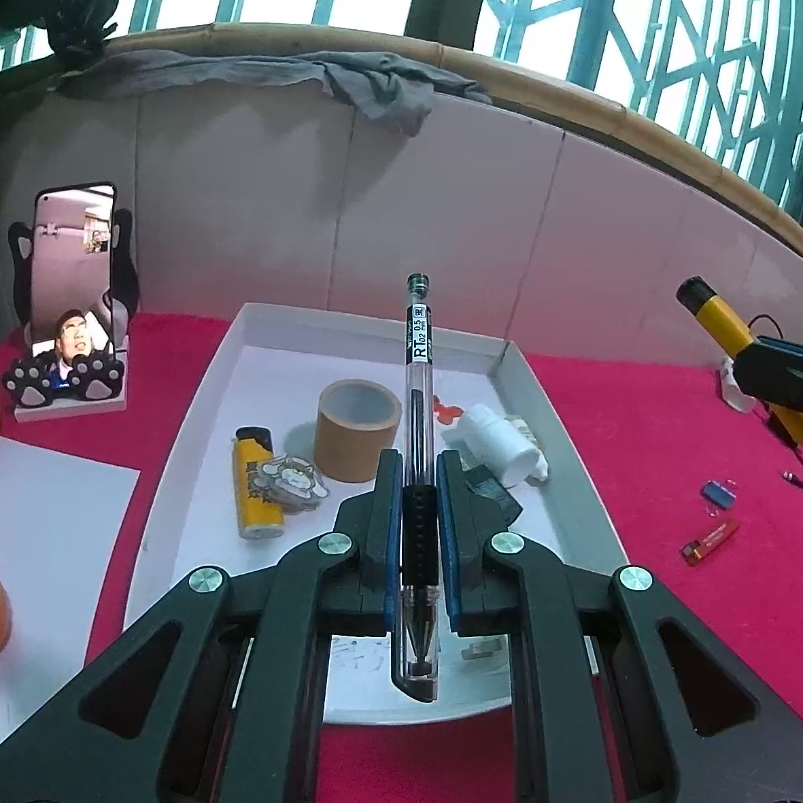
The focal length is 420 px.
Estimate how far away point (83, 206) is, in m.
0.229
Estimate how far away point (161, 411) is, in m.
0.268
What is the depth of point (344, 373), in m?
0.358
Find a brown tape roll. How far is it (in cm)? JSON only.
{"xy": [358, 411], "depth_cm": 25.3}
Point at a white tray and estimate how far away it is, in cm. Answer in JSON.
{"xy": [275, 359], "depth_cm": 35.1}
